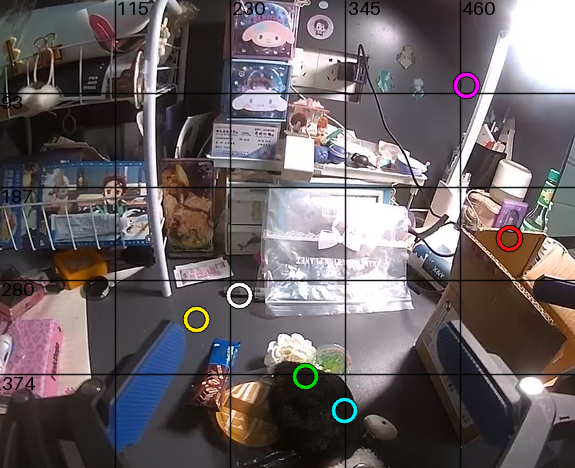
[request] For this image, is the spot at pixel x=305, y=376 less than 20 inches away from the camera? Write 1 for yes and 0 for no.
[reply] 1
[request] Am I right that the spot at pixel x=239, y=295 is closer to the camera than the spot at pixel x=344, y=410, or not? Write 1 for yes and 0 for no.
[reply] 0
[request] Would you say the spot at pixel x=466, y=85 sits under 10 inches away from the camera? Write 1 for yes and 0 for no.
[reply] 0
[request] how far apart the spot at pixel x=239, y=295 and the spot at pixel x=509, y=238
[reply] I get 13.6 inches.
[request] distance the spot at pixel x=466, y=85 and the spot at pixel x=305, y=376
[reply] I'd say 26.7 inches.
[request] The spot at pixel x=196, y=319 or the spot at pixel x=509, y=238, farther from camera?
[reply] Farther: the spot at pixel x=196, y=319
